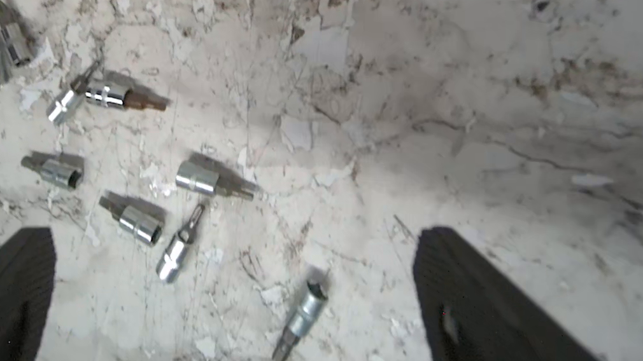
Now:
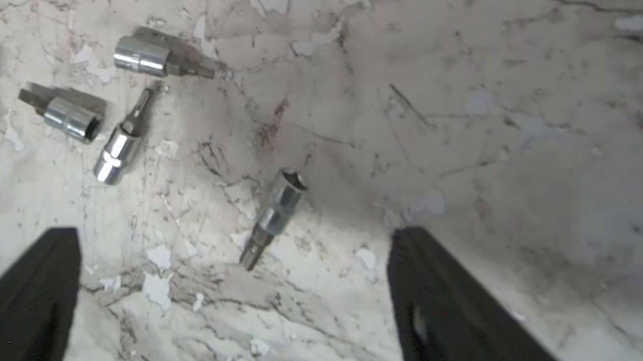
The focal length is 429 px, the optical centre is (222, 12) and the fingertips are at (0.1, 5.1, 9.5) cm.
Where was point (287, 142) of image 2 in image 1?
[311, 257]
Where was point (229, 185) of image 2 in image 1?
[264, 289]
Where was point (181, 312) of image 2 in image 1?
out of view
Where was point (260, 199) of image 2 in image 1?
[289, 304]
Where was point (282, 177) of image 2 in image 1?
[307, 286]
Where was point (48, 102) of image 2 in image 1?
[122, 209]
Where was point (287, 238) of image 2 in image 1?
[311, 339]
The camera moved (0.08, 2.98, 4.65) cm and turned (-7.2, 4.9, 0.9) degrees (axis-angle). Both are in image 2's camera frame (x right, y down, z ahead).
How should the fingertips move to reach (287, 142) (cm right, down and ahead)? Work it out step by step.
Same point in image 1: (311, 257)
Lens distortion: small, but non-square pixels can throw off triangulation
Depth by eye: about 14.0 cm
Right of the camera: about 2.1 cm
Down from the camera: about 4.0 cm
Offset = (right, down, depth) - fingertips = (2.1, 4.0, 14.0) - (0.1, 5.1, 9.5) = (2.0, -1.1, 4.5) cm
Between the fingers? no
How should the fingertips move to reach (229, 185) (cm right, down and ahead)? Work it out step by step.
Same point in image 1: (264, 289)
Lens distortion: small, but non-square pixels can throw off triangulation
Depth by eye: about 14.5 cm
Right of the camera: about 0.2 cm
Down from the camera: about 5.4 cm
Offset = (right, down, depth) - fingertips = (0.2, 5.4, 14.5) - (0.1, 5.1, 9.5) = (0.1, 0.3, 5.0) cm
Between the fingers? no
